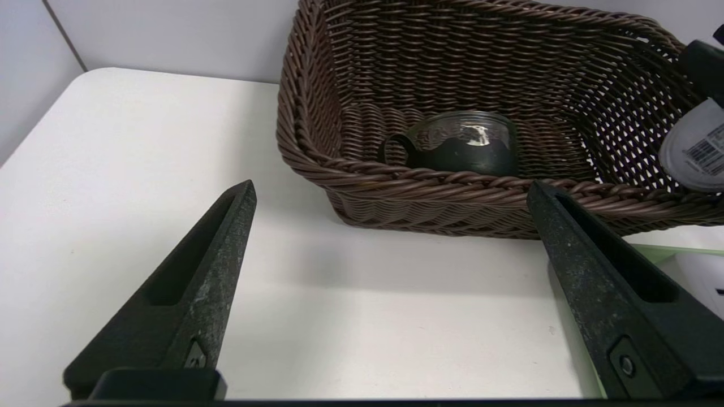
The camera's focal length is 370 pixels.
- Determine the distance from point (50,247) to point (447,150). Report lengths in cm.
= 27
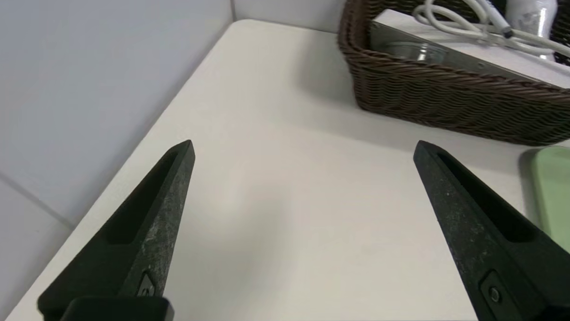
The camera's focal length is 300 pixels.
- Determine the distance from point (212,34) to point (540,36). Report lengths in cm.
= 41
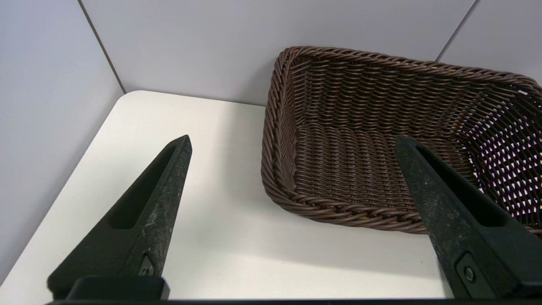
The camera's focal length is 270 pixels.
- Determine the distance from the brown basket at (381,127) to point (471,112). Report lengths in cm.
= 11
